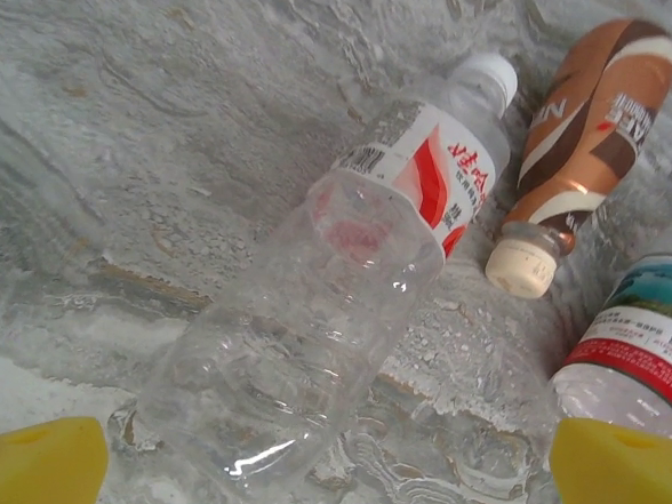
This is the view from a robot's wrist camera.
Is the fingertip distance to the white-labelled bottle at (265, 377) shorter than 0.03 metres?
nope
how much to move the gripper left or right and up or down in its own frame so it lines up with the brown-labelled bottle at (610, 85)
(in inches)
right by 5.8 inches, up by 2.4 inches
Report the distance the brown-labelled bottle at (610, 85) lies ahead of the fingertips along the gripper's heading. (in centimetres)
18.5 centimetres
